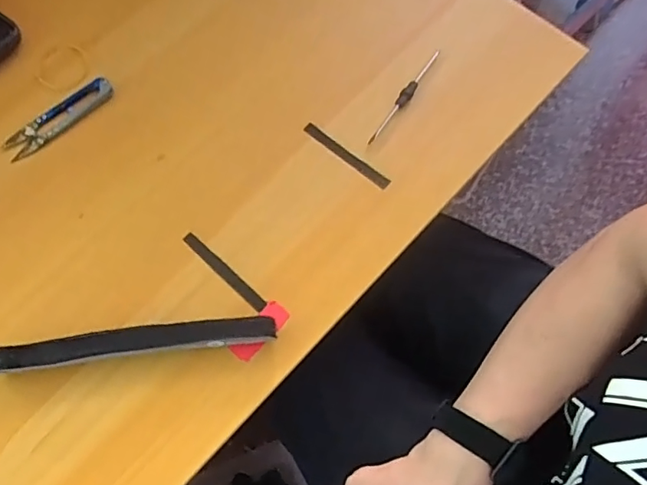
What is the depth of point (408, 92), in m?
0.45
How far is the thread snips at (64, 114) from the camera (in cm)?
44.1
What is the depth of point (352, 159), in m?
0.44
